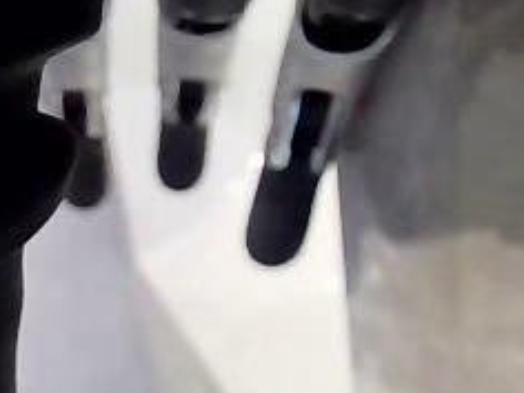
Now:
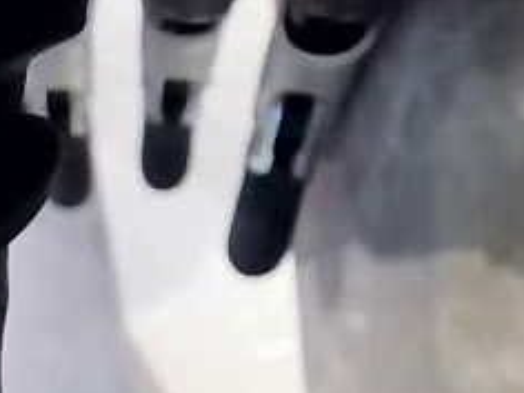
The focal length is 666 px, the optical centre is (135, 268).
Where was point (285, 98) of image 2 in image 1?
moved
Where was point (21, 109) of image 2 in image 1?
on the gripper
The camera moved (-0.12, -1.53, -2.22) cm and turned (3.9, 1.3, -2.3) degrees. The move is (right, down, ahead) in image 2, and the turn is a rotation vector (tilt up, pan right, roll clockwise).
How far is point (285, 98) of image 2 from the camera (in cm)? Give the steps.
Same point in image 1: it moved, so can't triangulate
Depth by eye: about 12.9 cm
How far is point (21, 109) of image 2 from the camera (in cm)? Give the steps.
Same point in image 1: it moves with the camera, so can't triangulate
Depth by eye: about 6.0 cm
